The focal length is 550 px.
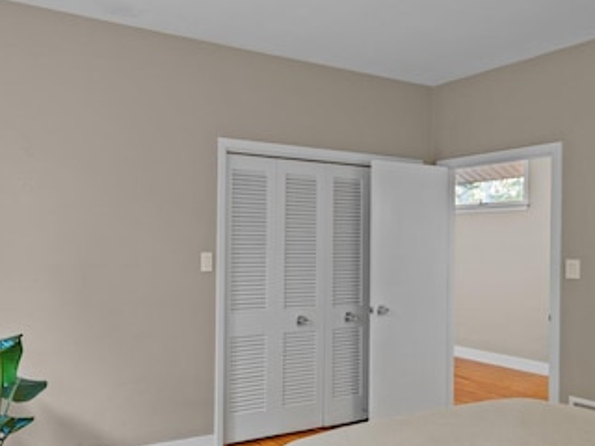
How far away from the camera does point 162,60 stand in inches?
129

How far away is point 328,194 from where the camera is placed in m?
4.13

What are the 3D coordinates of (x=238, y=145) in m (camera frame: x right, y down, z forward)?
(-0.40, -0.49, 3.58)

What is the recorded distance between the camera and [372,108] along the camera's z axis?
4375 mm

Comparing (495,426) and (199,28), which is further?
(199,28)

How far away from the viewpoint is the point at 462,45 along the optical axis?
3839 mm

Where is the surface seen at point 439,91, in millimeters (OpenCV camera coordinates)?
(1054, -1019, 4722)

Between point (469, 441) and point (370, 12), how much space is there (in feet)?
7.37

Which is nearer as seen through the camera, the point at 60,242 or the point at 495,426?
the point at 495,426

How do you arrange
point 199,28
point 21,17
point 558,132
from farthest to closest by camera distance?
1. point 558,132
2. point 199,28
3. point 21,17

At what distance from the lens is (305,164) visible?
400cm

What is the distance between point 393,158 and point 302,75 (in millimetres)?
1021

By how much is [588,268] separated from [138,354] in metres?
2.74

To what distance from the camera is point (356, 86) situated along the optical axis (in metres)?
4.27

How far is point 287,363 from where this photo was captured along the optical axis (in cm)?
387

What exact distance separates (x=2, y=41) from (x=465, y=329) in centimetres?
599

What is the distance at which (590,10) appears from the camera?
3390 mm

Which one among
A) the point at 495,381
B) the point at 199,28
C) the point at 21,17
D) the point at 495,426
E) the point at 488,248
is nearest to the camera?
the point at 495,426

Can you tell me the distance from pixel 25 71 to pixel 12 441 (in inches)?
77.3

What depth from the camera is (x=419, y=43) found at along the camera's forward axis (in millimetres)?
3759

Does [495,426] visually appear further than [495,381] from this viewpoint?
No

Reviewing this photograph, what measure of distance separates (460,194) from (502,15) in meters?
4.12

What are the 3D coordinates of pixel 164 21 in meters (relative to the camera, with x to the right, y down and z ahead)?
(-0.78, -1.16, 3.14)
